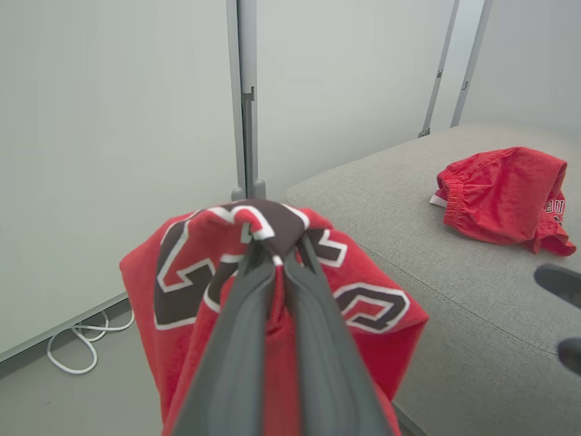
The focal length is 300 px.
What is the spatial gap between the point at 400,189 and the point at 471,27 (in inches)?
44.69

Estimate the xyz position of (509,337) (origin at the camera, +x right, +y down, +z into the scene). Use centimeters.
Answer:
(24.3, 13.3, 32.5)

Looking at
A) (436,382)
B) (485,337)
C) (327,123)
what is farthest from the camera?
(327,123)

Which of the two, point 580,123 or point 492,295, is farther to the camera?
point 580,123

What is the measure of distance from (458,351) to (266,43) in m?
0.721

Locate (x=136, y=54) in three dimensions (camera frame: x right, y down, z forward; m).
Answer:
(-0.283, -0.302, 0.522)

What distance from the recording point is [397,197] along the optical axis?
0.524m

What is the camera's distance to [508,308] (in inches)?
13.45

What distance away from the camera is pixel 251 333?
63mm

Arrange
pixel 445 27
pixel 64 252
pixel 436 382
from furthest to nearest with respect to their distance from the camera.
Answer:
pixel 445 27 → pixel 64 252 → pixel 436 382

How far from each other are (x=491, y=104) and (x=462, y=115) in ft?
0.460

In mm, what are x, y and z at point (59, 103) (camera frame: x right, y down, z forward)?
(-388, -193, 472)

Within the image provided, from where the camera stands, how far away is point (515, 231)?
387 millimetres

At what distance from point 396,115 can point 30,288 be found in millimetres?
1314

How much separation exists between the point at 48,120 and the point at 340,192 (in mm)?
522

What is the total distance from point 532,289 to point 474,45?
4.215ft

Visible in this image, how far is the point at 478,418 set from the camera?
350 millimetres

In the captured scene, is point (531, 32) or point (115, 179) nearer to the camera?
point (115, 179)

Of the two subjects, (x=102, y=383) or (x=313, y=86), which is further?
(x=313, y=86)

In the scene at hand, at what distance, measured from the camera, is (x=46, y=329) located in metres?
0.608

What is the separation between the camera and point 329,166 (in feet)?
3.565

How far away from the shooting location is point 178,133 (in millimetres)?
640

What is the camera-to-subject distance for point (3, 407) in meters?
0.543
